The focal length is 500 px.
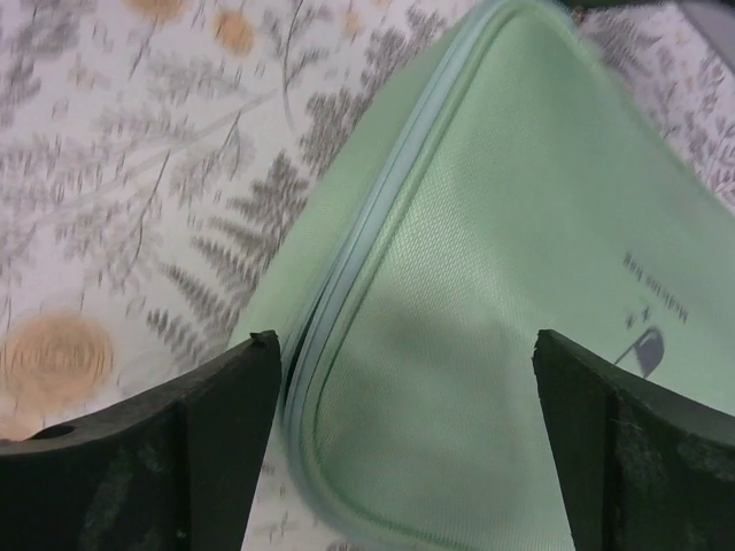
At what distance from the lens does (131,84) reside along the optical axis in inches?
9.27

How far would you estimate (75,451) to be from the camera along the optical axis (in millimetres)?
65

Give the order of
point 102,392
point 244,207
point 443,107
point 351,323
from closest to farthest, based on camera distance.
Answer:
point 351,323
point 443,107
point 102,392
point 244,207

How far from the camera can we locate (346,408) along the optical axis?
5.90 inches

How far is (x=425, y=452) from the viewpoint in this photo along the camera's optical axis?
160 millimetres

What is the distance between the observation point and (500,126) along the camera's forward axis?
180 mm

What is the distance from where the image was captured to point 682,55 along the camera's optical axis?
1.388 ft

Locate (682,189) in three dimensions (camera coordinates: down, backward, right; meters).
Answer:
(-0.042, -0.233, 0.156)

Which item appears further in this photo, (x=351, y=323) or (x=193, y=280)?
(x=193, y=280)

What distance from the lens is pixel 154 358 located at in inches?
8.95

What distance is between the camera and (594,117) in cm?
20.8

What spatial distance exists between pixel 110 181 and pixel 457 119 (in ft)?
0.51

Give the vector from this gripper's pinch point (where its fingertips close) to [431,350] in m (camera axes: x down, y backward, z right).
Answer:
(0.004, -0.011, 0.009)

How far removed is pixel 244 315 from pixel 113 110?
0.354 ft

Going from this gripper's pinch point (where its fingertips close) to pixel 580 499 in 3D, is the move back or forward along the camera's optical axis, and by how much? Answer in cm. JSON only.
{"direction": "back", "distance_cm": 4.4}

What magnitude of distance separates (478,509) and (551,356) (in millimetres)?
73

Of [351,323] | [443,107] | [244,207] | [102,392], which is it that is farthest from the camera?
[244,207]

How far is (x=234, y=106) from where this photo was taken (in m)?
0.25

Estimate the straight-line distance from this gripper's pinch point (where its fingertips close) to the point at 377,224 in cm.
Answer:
3.7

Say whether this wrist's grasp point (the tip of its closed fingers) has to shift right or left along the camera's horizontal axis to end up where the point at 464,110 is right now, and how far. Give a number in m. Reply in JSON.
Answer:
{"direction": "right", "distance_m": 0.023}

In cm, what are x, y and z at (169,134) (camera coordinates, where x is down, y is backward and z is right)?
(-6.6, -24.0, -9.2)

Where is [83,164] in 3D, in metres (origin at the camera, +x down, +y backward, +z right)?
(-0.048, -0.224, -0.122)

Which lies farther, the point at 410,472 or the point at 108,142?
the point at 108,142

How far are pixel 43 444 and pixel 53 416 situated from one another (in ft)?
0.55

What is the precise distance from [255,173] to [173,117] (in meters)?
0.04

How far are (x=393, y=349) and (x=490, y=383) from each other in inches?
1.60

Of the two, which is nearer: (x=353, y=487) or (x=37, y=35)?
(x=353, y=487)
